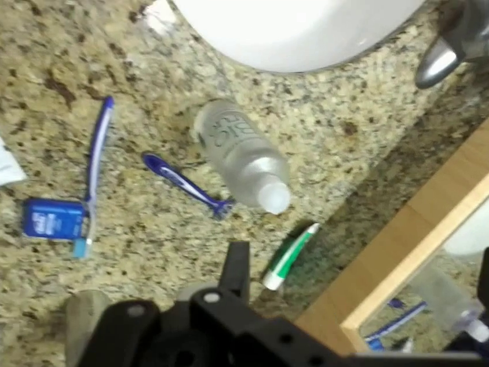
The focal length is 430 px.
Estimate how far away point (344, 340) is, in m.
0.512
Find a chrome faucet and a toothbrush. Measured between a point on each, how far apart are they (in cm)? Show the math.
Chrome faucet: at (480, 38), depth: about 46.5 cm
Toothbrush: at (219, 206), depth: about 51.4 cm
Difference in the image plane: about 34.5 cm
Depth difference = 51.4 - 46.5 = 4.9 cm
Total distance = sqrt(difference in the image plane^2 + depth difference^2) = sqrt(34.5^2 + 4.9^2) = 34.8 cm
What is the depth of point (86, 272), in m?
0.502
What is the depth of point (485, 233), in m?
0.846
